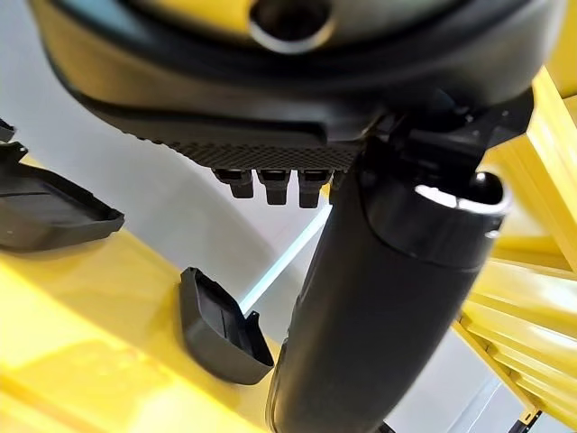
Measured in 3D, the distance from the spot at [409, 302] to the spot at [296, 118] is 5 cm.
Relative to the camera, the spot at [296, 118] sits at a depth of 6 cm.
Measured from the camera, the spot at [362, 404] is 8 cm away.
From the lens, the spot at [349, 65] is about 5 cm away.
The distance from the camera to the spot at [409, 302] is 6 cm.
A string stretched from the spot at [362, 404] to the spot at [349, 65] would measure 8 cm.
